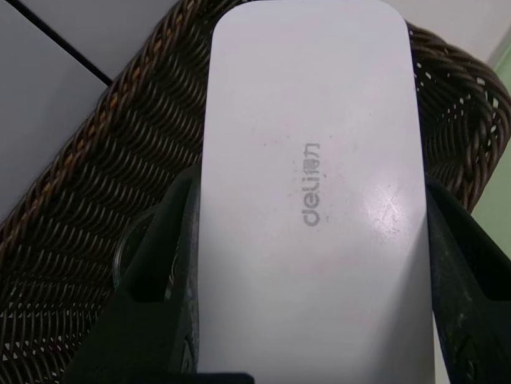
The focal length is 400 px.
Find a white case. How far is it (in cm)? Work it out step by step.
Location: (317, 303)
Opposite edges: (200, 203), (425, 201)
Span in pixels = √((425 − 200)² + (203 − 201)²) = 225 px
Real span ≈ 6.2 cm
Distance = focal length × real span ÷ span in pixels = 400 × 6.2 ÷ 225 = 11.0 cm
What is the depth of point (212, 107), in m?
0.12
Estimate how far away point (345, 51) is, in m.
0.12
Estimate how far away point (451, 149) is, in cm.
21.5
